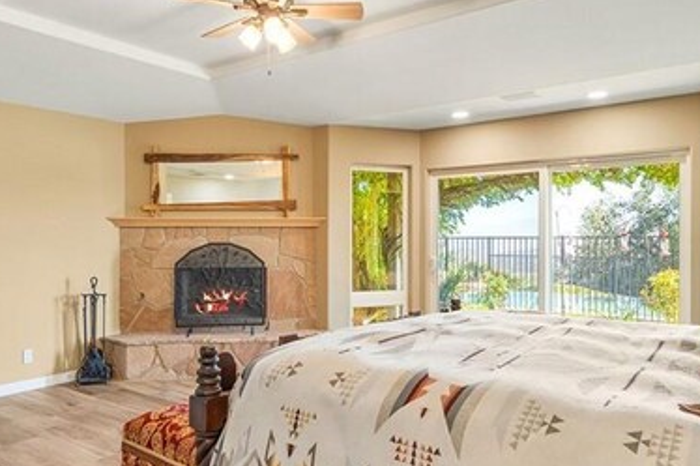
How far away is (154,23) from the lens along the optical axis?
3.24 metres

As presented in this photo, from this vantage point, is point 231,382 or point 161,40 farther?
point 161,40

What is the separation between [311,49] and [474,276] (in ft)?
9.60

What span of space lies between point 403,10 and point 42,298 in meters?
3.70

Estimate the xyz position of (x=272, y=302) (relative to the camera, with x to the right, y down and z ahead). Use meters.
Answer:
(-0.77, 0.68, 5.25)

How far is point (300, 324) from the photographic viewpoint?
17.4ft

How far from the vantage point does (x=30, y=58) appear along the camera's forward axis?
3435 mm

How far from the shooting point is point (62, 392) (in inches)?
169

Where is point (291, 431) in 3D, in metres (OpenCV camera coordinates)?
(-0.19, 0.62, 1.67)

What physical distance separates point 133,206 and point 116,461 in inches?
108

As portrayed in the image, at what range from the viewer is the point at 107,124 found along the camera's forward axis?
16.4ft

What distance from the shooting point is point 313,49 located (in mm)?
3566

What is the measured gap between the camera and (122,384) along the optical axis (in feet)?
14.7

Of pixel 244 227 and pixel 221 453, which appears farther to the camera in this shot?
pixel 244 227

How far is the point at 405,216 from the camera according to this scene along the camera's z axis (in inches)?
223

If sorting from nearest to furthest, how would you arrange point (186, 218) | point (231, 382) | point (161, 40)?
point (231, 382) < point (161, 40) < point (186, 218)

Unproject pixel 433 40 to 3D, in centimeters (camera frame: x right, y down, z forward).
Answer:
(50, -116, 329)

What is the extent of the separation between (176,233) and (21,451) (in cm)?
243

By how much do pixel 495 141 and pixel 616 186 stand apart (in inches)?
44.6

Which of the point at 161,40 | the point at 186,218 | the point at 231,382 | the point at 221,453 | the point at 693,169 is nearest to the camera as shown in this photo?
the point at 221,453

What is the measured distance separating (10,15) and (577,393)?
333 cm

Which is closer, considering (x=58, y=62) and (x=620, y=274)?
(x=58, y=62)

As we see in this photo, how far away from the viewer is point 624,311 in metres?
4.71
